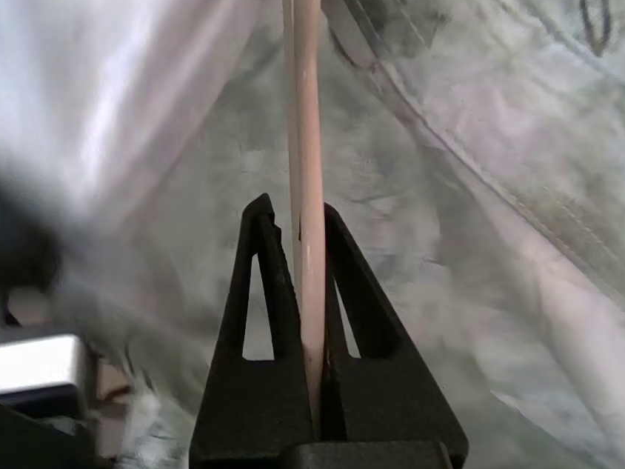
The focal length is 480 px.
(1) Work out how far the surface at [88, 437] is from the camera's viewpoint. Report lengths in millimetres. Return JSON.
Solution: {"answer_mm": 436}
(2) The surface at [53, 336] — depth (millimetres)? Return JSON.
Solution: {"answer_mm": 479}
(3) What's the camera's distance to the surface at [85, 448] (millimetres)? Return JSON.
Solution: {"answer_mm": 421}
(4) How far is the surface at [72, 391] beyond the surface at [24, 447] as seen from the camera (millimetres)? Return JSON.
Solution: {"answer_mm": 119}
(5) Give an estimate of the distance between the surface at [88, 437] and the surface at [72, 391]. Report lengths in millimetres. Return JSON.
Solution: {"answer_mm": 47}
(6) If I drew a straight line from the surface at [58, 407] to the surface at [24, 447], how long would it be (millimetres)? Return JSON.
Solution: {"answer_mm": 122}
(7) Estimate how far from the lens the surface at [58, 407] is. Report lengths in millimetres. Return JSON.
Solution: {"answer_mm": 444}
(8) Calculate the distance from the surface at [85, 448] to the surface at [53, 336]. Report lengths in millimetres. Return JSON.
Solution: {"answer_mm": 126}
